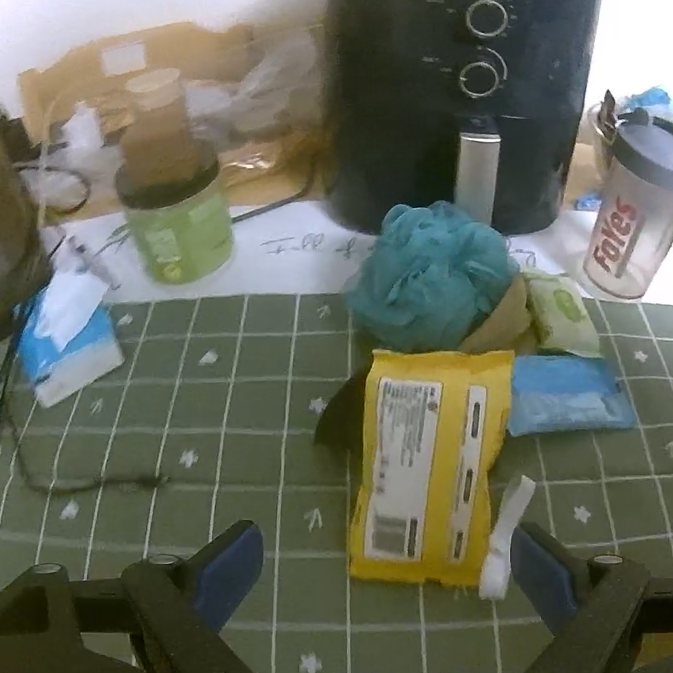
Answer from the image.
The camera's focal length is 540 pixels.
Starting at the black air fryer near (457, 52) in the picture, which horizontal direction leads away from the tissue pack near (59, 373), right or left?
right

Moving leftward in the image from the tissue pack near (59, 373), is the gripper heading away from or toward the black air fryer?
away from

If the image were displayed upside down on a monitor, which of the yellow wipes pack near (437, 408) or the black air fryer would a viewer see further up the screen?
the yellow wipes pack

